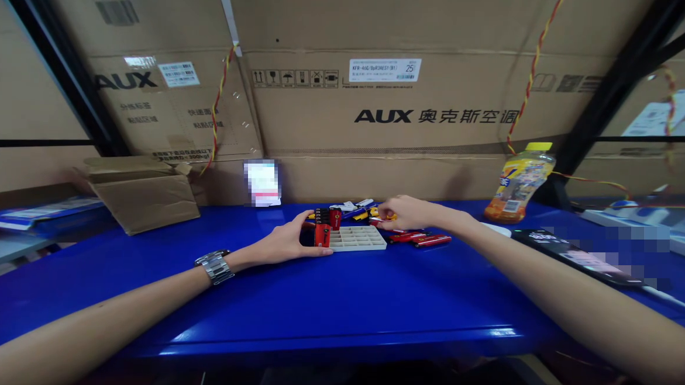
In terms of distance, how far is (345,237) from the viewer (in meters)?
0.328

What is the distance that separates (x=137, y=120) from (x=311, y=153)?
0.397 metres

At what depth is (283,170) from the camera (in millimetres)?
491

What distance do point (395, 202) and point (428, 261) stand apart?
0.126 metres

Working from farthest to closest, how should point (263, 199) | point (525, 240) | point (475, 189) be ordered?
point (475, 189) > point (263, 199) > point (525, 240)

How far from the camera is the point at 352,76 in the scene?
1.290 feet

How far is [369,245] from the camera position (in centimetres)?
30.8

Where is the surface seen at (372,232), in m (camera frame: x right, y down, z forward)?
(0.056, 0.102, 0.352)

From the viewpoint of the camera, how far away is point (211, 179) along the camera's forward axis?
457 millimetres

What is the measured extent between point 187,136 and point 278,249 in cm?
42.5

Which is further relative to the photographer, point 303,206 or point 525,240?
point 303,206

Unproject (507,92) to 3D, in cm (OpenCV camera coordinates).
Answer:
(36.3, -29.2, 44.4)

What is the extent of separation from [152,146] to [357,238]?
554 mm

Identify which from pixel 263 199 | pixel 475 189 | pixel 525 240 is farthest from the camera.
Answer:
pixel 475 189

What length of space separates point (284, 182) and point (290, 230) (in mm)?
268

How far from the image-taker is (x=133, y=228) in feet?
1.067

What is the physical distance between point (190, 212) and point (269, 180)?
0.694 ft

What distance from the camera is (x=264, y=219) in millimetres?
479

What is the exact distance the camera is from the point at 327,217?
0.954ft

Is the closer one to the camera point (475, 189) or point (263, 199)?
point (263, 199)

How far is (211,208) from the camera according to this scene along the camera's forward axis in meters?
0.467

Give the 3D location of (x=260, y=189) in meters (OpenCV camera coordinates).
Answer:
(-0.239, -0.012, 0.508)
